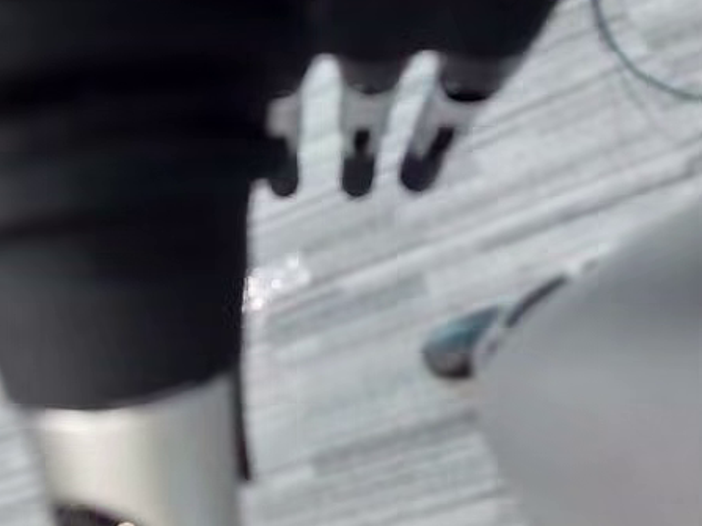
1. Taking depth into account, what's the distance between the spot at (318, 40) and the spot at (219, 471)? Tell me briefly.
Around 84 mm, point to point.
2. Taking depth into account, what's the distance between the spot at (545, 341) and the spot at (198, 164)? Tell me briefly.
Around 133 mm, point to point.
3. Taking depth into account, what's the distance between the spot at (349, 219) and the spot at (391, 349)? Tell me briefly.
Around 190 mm, point to point.
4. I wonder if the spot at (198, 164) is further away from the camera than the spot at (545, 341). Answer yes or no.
no
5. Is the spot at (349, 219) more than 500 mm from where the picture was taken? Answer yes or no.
yes
